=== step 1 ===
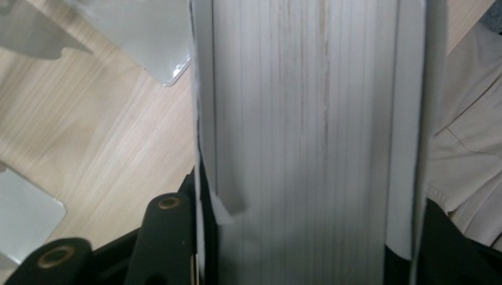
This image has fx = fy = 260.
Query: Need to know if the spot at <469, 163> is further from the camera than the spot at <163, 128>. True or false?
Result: true
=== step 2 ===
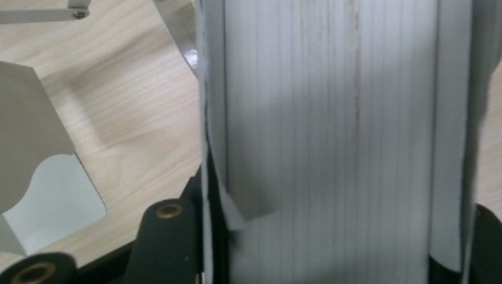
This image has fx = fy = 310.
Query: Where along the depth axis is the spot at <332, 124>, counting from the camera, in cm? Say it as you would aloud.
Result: six centimetres
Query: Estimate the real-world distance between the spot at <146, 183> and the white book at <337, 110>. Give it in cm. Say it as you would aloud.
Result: twenty-five centimetres
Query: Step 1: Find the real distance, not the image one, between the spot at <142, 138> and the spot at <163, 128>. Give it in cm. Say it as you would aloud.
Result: two centimetres
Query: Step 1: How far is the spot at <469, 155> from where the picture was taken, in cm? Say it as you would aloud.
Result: thirty-four centimetres
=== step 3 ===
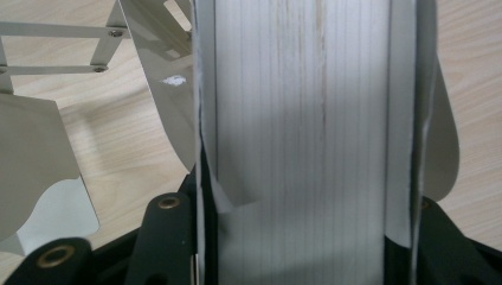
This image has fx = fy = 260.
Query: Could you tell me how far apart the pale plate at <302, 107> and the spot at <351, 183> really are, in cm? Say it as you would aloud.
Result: two centimetres
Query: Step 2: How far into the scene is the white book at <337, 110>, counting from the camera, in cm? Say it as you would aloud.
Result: six centimetres
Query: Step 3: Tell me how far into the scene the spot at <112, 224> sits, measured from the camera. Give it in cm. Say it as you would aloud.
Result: twenty-seven centimetres
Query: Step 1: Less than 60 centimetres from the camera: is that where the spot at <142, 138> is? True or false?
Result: true
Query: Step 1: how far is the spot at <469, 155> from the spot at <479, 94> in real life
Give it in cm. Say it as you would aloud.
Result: eight centimetres
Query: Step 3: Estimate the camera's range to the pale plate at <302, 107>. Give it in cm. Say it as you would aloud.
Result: six centimetres
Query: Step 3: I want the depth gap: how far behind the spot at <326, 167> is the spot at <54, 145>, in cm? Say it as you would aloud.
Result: sixteen centimetres
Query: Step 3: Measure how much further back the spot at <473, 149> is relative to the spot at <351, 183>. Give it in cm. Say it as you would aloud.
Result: twenty-one centimetres
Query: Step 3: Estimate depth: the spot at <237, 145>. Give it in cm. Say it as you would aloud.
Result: six centimetres
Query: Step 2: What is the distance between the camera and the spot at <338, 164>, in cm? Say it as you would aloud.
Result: six centimetres
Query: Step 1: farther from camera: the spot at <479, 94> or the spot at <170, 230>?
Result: the spot at <479, 94>
